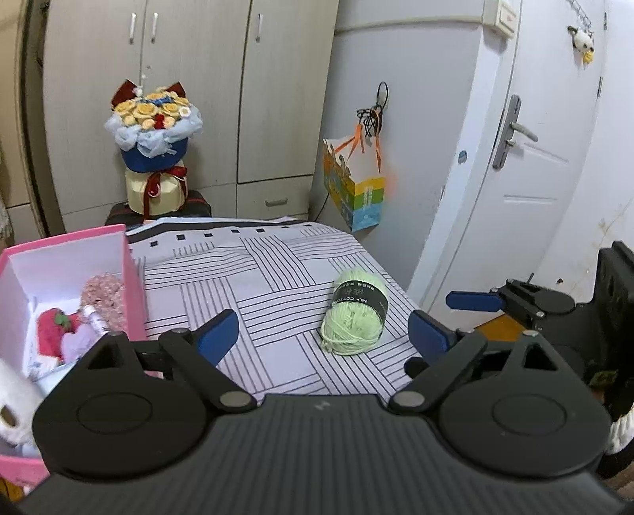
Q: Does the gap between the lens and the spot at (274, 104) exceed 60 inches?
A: No.
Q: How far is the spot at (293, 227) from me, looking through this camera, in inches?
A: 24.3 inches or so.
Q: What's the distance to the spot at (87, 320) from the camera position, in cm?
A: 27.3 centimetres.
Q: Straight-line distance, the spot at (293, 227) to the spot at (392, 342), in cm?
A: Just about 32.7 centimetres.
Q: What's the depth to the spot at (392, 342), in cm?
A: Depth: 38.3 centimetres.
